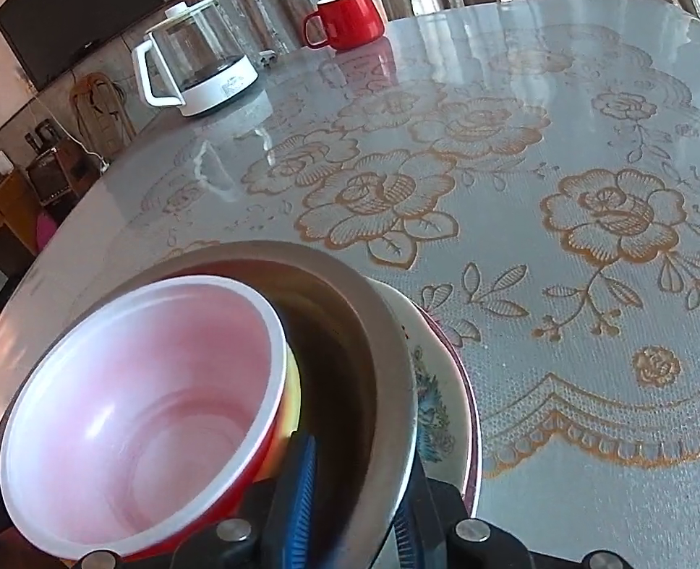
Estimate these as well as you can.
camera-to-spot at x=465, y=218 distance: 253 millimetres
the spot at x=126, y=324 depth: 165 millimetres
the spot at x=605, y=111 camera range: 291 millimetres
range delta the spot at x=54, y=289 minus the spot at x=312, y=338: 265 millimetres
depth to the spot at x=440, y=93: 391 millimetres
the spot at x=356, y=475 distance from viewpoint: 102 millimetres
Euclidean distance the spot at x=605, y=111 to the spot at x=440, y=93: 159 millimetres
